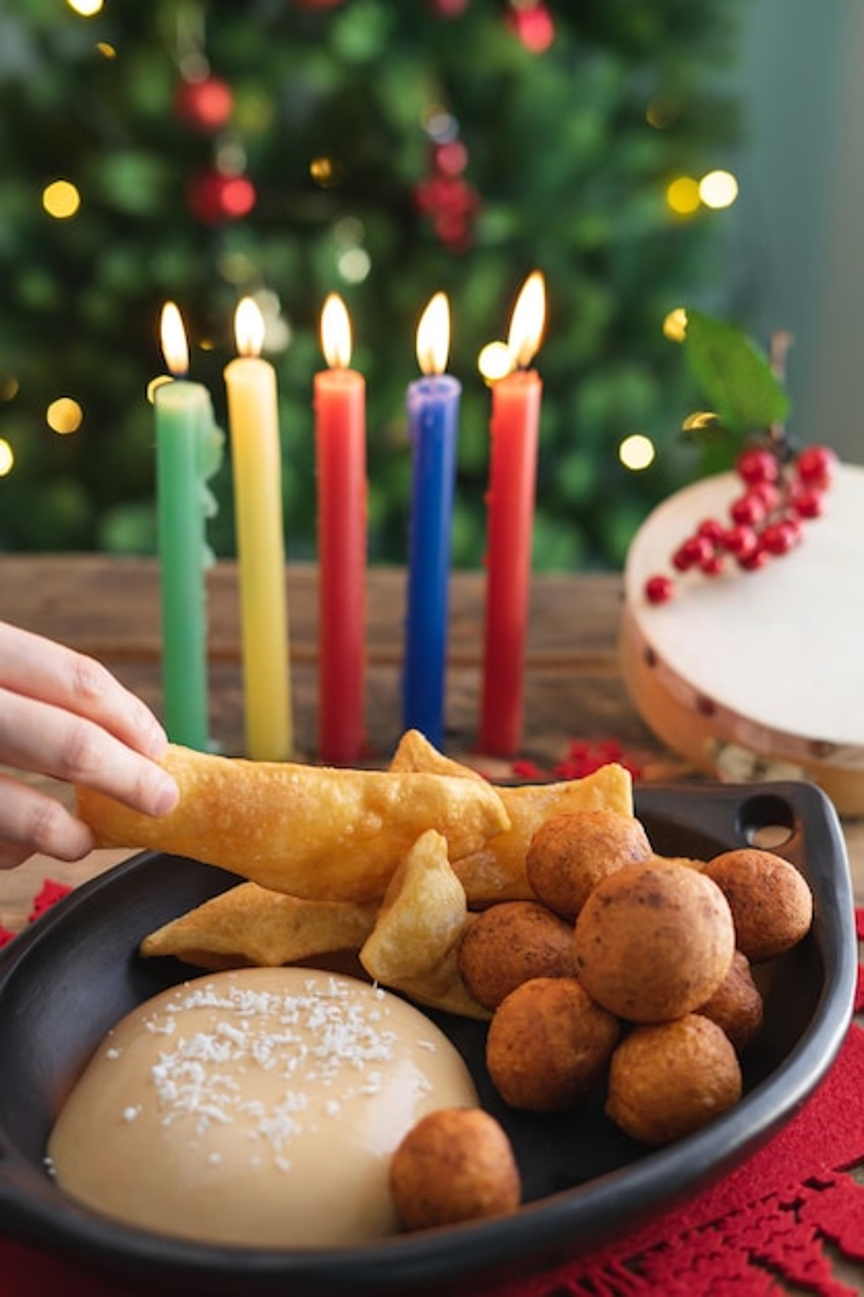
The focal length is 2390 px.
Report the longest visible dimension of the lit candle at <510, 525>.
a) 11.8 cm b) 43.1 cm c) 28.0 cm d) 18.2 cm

d

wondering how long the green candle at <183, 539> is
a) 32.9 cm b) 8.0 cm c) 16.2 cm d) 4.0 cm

c

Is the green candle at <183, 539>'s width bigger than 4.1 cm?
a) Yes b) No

b

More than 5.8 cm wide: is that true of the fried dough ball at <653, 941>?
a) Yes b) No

b

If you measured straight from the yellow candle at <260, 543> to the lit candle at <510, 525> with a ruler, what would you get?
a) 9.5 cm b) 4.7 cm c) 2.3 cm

a

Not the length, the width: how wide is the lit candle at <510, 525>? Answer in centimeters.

1.6 cm

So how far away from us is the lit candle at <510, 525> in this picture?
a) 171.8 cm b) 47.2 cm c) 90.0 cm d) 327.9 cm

c

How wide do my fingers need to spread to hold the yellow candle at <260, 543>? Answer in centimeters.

1.5 cm

